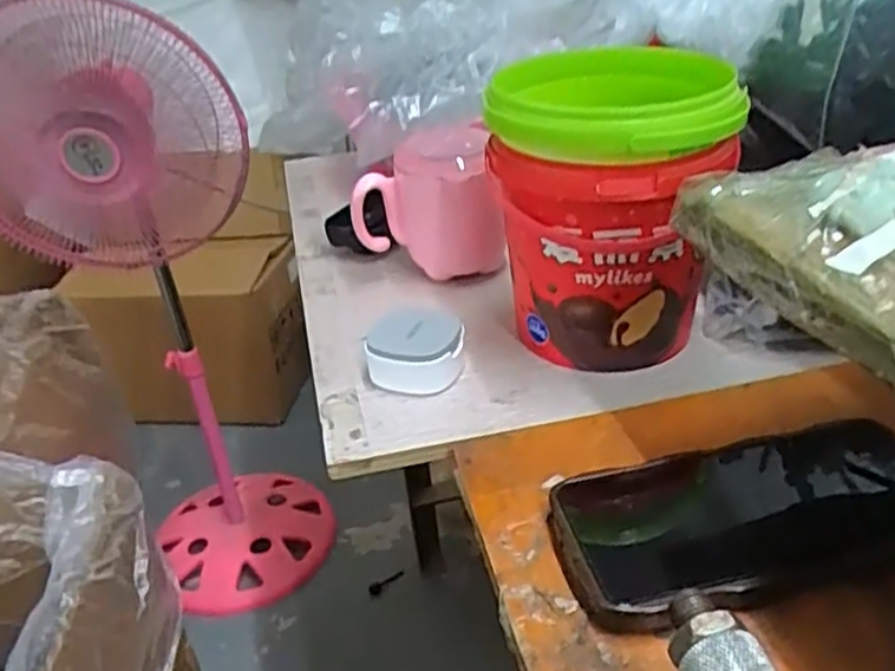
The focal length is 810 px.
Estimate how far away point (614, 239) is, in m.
0.400
